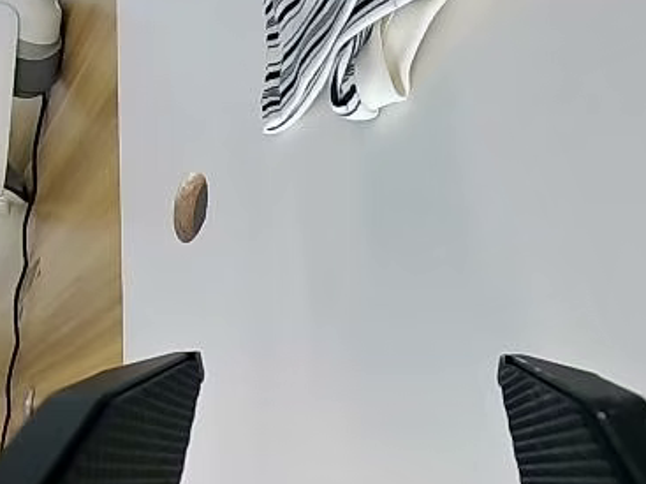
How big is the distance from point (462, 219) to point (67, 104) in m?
0.615

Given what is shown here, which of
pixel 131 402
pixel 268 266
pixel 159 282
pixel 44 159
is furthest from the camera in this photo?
pixel 44 159

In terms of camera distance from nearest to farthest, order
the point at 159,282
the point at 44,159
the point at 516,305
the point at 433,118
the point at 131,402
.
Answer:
1. the point at 131,402
2. the point at 516,305
3. the point at 433,118
4. the point at 159,282
5. the point at 44,159

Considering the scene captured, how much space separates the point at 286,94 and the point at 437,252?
0.138 meters

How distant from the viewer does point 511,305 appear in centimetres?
17.3

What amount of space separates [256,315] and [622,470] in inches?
9.86

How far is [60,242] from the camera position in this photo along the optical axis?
63.7 centimetres

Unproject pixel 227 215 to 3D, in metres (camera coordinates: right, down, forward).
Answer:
(-0.057, -0.015, 0.339)

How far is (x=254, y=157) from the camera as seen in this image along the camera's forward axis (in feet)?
1.065

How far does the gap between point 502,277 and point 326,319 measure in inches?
3.72

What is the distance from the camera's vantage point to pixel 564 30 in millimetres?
180

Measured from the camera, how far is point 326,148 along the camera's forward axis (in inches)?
10.60

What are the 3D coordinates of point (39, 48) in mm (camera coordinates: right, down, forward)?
(-324, -216, 698)

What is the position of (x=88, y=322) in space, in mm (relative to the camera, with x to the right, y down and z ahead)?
(-224, 79, 526)

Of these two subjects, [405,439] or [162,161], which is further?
[162,161]

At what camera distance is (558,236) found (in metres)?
0.165

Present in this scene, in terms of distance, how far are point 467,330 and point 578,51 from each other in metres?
0.094

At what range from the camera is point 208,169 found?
368 mm

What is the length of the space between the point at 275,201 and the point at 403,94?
0.327ft

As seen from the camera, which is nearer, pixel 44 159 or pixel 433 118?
pixel 433 118

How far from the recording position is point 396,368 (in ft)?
0.682

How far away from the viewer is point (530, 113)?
0.604 ft

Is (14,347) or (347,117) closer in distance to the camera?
(347,117)
